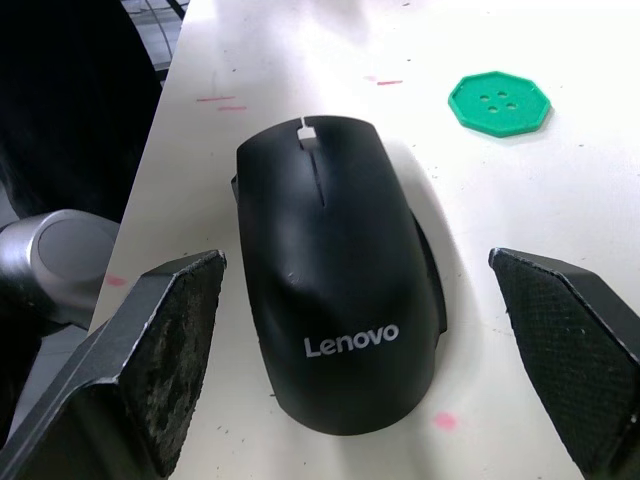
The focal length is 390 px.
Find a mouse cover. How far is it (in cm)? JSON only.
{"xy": [335, 260], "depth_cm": 11.7}
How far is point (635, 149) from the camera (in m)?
0.17
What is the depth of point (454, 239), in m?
0.15
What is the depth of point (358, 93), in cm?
21.5
